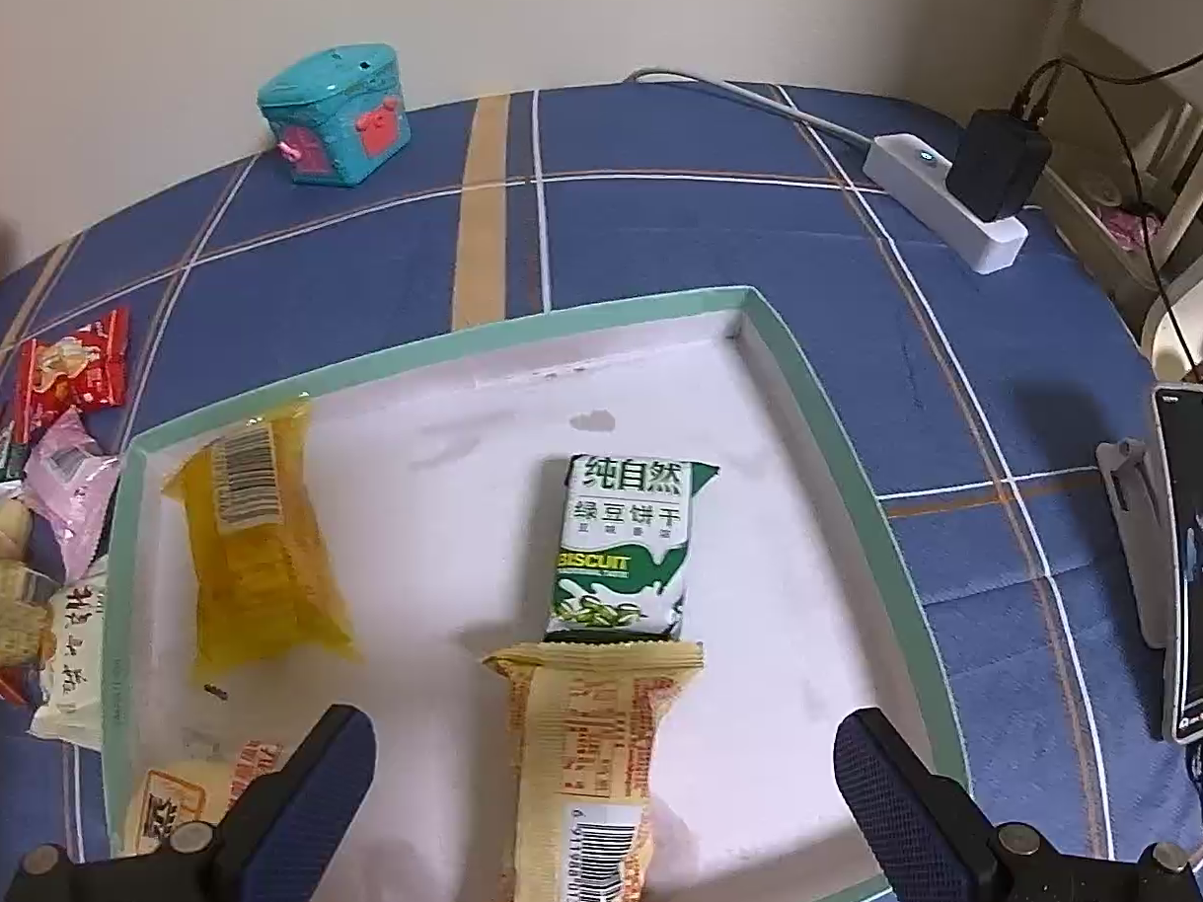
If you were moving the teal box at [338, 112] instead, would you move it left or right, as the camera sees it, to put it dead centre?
right
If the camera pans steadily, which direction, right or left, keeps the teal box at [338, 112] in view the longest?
left
